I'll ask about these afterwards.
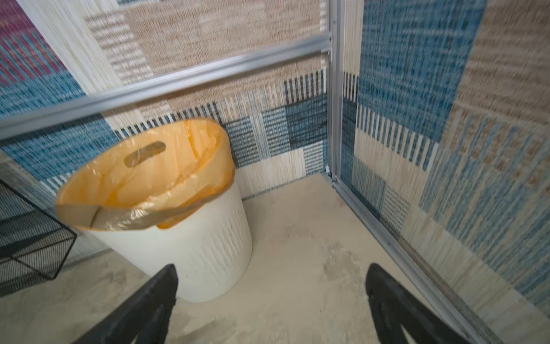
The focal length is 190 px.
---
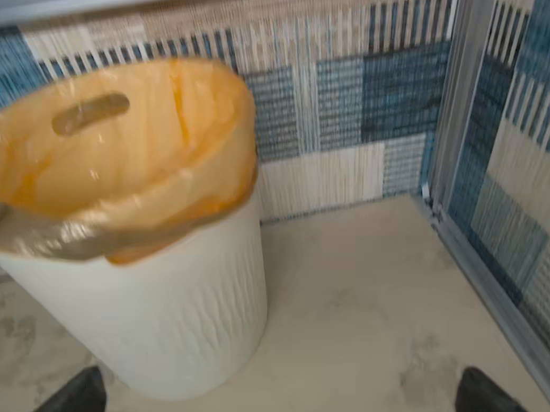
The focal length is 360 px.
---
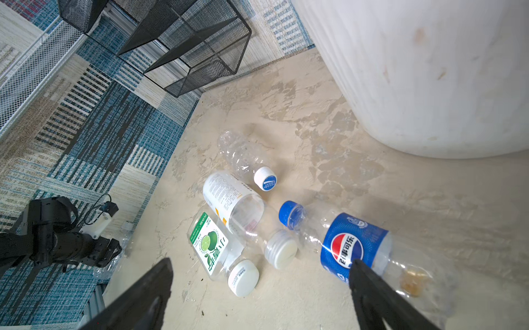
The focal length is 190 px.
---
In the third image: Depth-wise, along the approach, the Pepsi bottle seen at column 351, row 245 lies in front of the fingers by 5.1 cm.
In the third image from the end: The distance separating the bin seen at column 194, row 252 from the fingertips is 27.4 cm.
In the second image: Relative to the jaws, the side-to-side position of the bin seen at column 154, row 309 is 11.1 cm left.
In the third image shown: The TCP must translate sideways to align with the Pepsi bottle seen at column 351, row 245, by 7.6 cm right.
